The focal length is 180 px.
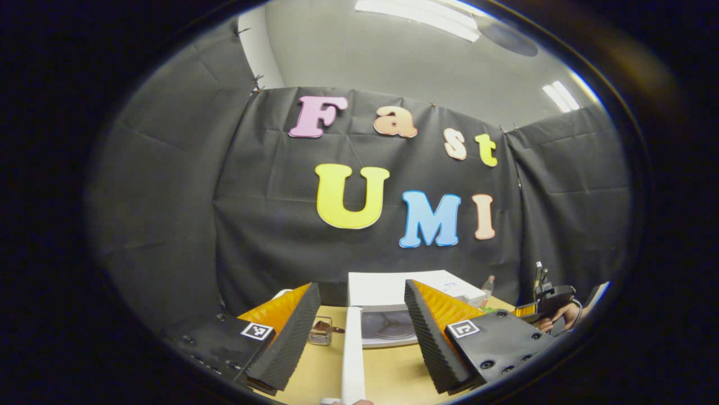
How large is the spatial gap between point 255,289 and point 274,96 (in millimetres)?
1234

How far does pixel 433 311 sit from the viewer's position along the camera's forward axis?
8.9 centimetres

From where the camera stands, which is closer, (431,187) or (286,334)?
(286,334)

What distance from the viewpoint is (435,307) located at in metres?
0.09

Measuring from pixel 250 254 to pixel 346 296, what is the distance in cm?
49.6

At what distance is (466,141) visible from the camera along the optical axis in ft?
3.19

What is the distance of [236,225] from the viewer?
682mm

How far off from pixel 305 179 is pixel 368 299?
2.064 ft

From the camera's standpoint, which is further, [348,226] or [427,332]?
[348,226]

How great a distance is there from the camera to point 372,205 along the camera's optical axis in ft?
2.71

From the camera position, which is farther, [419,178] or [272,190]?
[419,178]

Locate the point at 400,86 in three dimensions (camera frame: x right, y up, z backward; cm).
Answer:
(53.1, 177.5, -181.0)

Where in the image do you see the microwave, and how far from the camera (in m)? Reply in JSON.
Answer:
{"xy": [393, 289], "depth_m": 0.497}

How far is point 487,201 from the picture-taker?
93.3 cm

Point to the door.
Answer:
(353, 354)

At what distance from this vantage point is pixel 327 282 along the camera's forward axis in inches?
29.20

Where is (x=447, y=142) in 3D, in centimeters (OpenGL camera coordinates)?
(53.4, 43.8, -93.7)

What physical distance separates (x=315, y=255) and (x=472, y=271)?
2.923 ft

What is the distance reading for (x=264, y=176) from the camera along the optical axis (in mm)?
752
